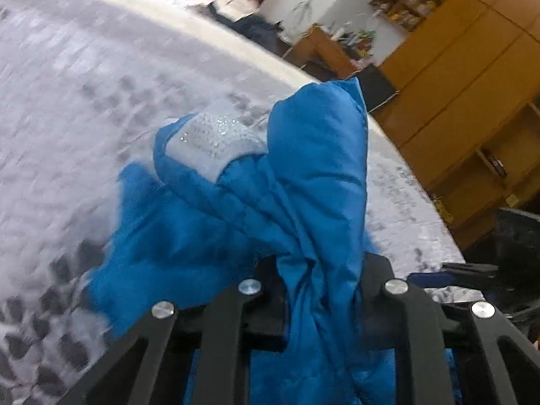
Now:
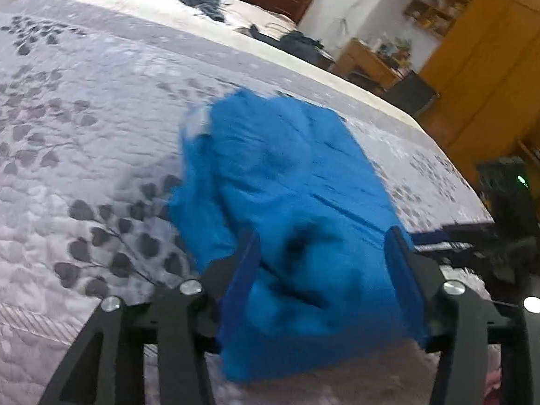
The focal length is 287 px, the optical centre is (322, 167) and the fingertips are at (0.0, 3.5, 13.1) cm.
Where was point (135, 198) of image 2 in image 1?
[47, 284]
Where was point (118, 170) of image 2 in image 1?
[22, 238]
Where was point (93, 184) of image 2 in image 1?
out of view
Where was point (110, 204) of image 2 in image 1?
[19, 296]
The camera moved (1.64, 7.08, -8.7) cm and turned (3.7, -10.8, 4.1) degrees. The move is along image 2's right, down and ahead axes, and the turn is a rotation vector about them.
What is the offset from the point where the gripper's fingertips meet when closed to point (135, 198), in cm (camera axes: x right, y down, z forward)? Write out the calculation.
Match in image 1: (47, 284)
Lens distortion: too large to triangulate
Estimated depth ≈ 22.7 cm
Right of the camera ≈ -17.5 cm
Down from the camera ≈ 3.0 cm
From the fingertips = (right, down, depth) - fingertips = (-17.5, 3.0, 22.7) - (0.0, 3.5, 13.1) = (-17.5, -0.5, 9.6) cm
If I closed now, would that point be between the fingertips? no
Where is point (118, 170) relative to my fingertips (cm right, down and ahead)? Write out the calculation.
Match in image 1: (22, 238)
Lens distortion: too large to triangulate
Estimated depth ≈ 23.0 cm
Right of the camera ≈ -20.0 cm
Down from the camera ≈ 0.3 cm
From the fingertips = (right, down, depth) - fingertips = (-20.0, 0.3, 23.0) - (0.0, 3.5, 13.1) = (-20.0, -3.2, 9.9) cm
If I closed now, would that point be between the fingertips? no
